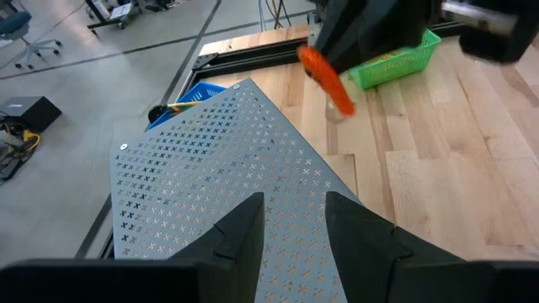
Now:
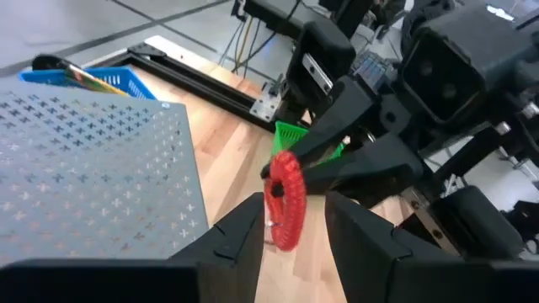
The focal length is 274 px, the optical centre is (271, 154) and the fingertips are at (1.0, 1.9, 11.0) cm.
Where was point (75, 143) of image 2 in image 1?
[202, 153]
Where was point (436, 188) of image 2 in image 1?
out of view
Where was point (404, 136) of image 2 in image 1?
out of view
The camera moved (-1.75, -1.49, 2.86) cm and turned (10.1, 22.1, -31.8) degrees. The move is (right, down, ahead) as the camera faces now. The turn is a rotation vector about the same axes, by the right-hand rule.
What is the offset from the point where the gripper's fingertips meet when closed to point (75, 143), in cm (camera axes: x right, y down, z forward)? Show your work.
Match in image 1: (202, 153)
Lens distortion: small
Without the rotation = (202, 153) rotated by (-10.1, -22.1, 31.8) degrees = (76, 128)
Parallax in y = 128 - 143 = -15 px
Pixels from centre = 128 - 154 = -26 px
Depth = (focal length · move down - pixels from centre · move ahead) / parallax = (274 · (-1.49) - (-26) · 2.86) / (-15) = (-408.26 - (-74.36)) / (-15) = -333.9 / (-15) = 22.3 cm
Right of the camera ≈ -16.2 cm
Down from the camera ≈ -0.9 cm
From the fingertips = (right, down, depth) - fingertips = (-16.2, -0.9, 22.3) - (1.0, 1.9, 11.0) = (-17.2, -2.8, 11.3) cm
Would the fingertips close on that exact spot? no
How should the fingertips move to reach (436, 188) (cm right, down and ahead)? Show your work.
Match in image 1: out of view, so can't triangulate
Depth by eye ≈ 15.9 cm
Right of the camera = (x - centre x) · depth / focal length = (436 - 271) · 15.9 / 274 = 9.6 cm
Down from the camera = (y - centre y) · depth / focal length = (188 - 154) · 15.9 / 274 = 2.0 cm
From the fingertips = (right, down, depth) - fingertips = (9.6, 2.0, 15.9) - (1.0, 1.9, 11.0) = (8.6, 0.1, 4.9) cm
Would the fingertips close on that exact spot? no
